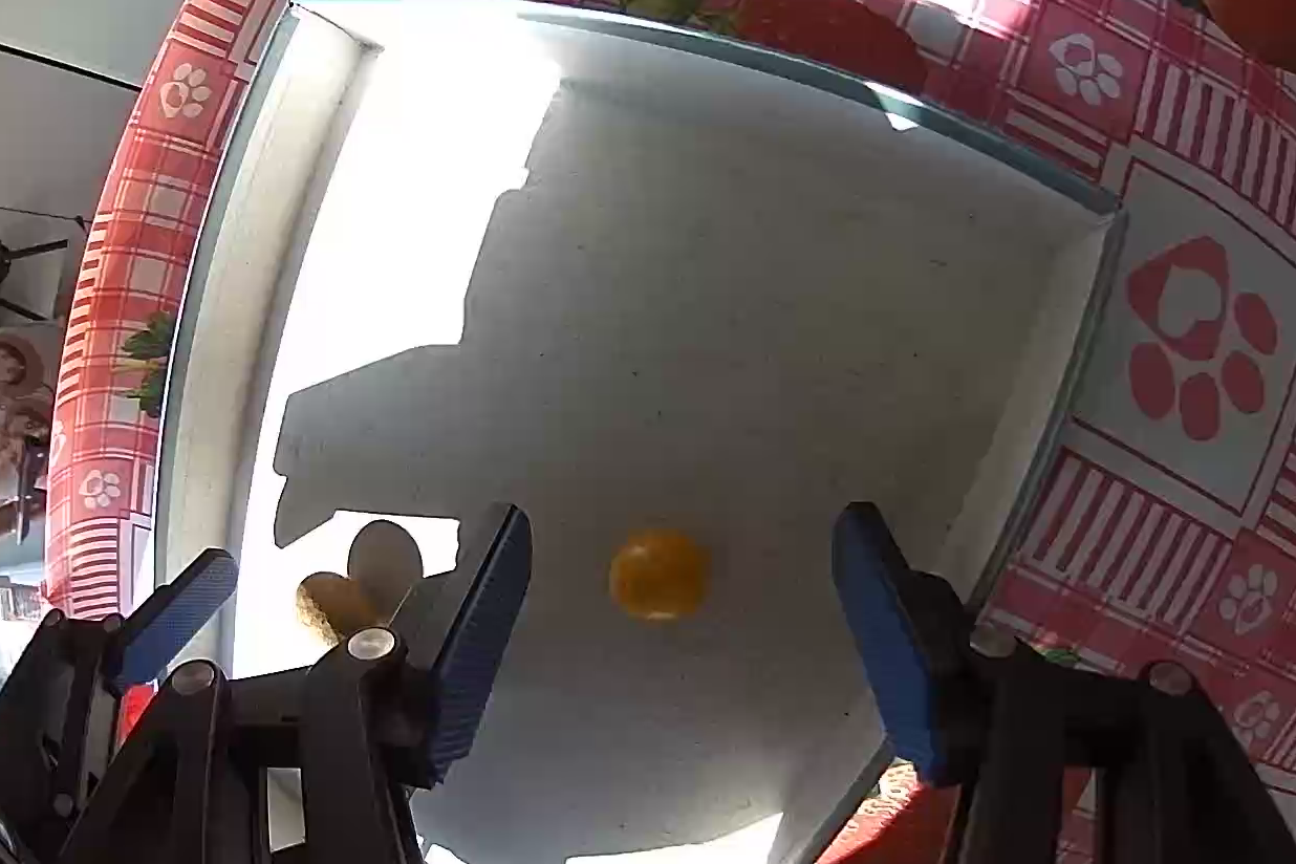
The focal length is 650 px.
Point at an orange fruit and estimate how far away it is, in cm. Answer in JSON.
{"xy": [657, 571], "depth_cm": 12.5}
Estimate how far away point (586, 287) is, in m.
0.147
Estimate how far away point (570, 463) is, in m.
0.147
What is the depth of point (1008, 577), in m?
0.122
